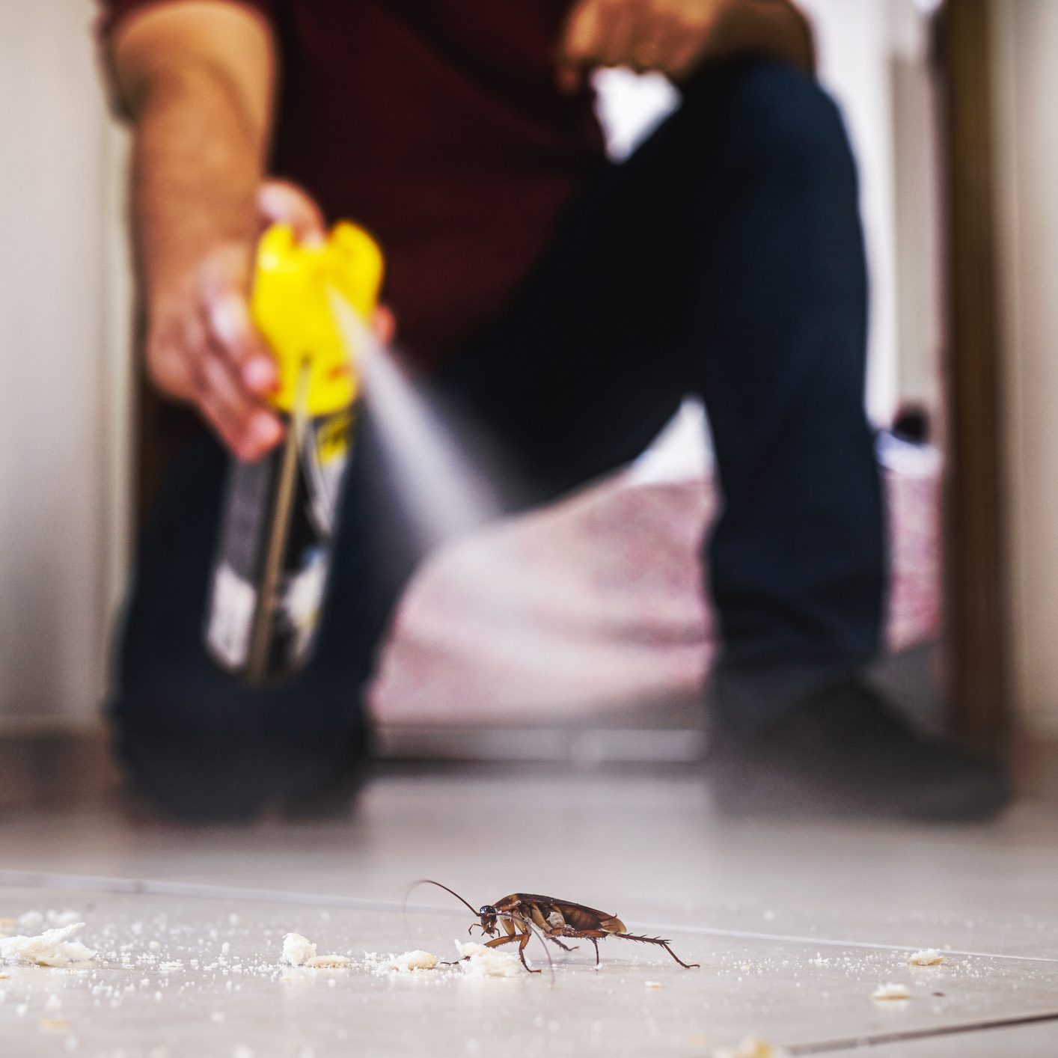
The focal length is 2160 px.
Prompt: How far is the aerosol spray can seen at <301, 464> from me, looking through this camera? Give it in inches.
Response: Close to 46.2 in.

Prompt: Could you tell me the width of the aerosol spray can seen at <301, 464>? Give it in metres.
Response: That'd be about 0.061 m.

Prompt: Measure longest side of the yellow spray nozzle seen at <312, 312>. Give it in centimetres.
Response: Looks like 10.3 cm.

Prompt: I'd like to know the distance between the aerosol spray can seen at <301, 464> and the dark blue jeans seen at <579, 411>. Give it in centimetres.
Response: Just about 34.6 cm.

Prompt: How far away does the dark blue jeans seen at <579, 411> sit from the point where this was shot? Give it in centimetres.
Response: I'd estimate 147.9 cm.

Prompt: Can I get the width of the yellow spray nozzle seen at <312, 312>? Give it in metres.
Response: Around 0.065 m, I'd say.

